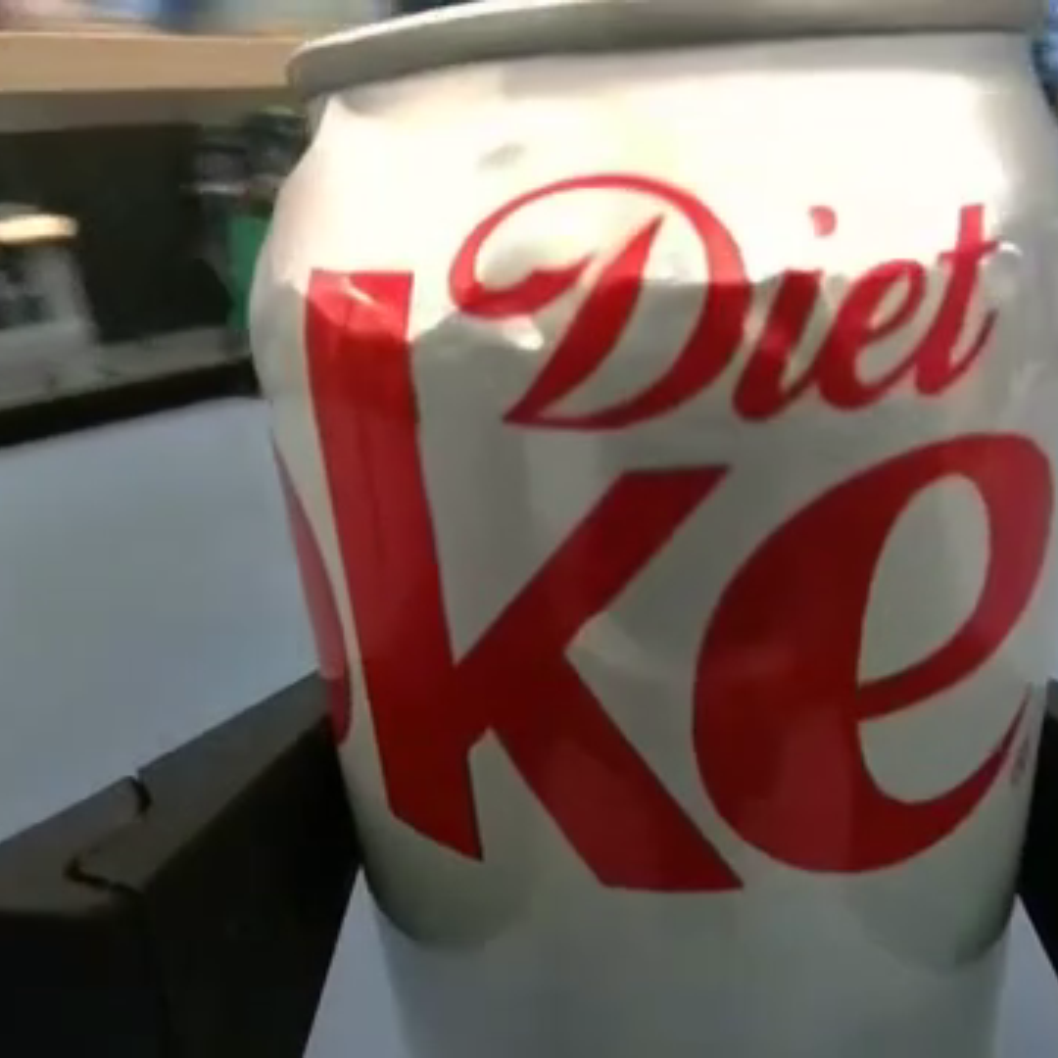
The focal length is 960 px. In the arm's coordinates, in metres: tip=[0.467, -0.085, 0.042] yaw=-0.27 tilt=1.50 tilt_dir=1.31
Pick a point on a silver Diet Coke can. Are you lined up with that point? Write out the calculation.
Silver Diet Coke can: at (686, 504)
Spot straight below the gripper: (666, 1023)
Gap right in the picture ≈ -0.003 m
Gap up in the picture ≈ -0.032 m, after correcting for the viewing angle (in raw pixels, the point is above the landing spot)
Picture right, in the arm's axes = (cos(yaw), sin(yaw)) = (cos(-0.27), sin(-0.27)) = (0.964, -0.267)
Picture up, in the arm's axes = (-sin(yaw), cos(yaw)) = (0.267, 0.964)
Move = gap right · picture right + gap up · picture up = -0.003 · (0.964, -0.267) + (-0.032) · (0.267, 0.964) = (-0.011, -0.030) m
New position = tip + move = (0.467, -0.085) + (-0.011, -0.030) = (0.456, -0.115) m
Distance to move = √((-0.011)² + (-0.030)²) = 0.032 m
Lined up (within 0.02 m)? 0.032 ≥ 0.02, so no
